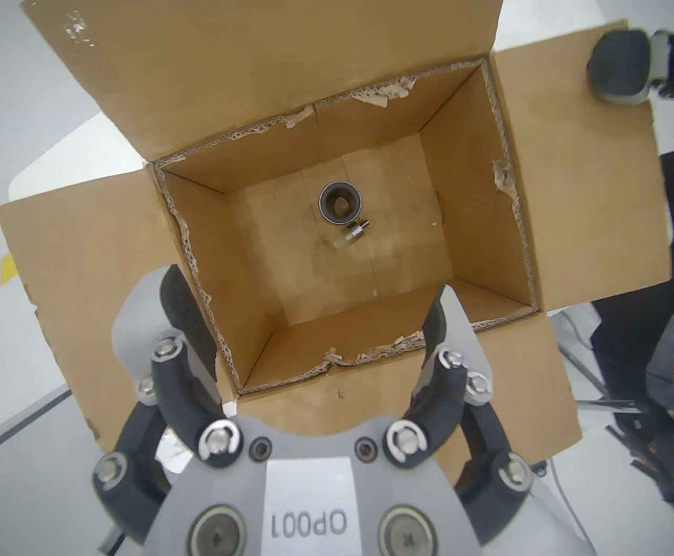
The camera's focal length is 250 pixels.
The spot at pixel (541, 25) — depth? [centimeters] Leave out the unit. 32.1
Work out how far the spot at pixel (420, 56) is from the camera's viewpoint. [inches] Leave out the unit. 7.3
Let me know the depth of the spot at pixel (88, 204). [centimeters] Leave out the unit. 19.5
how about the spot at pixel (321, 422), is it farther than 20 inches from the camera No
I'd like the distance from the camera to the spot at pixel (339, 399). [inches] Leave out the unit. 9.0
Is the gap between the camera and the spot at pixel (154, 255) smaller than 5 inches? No
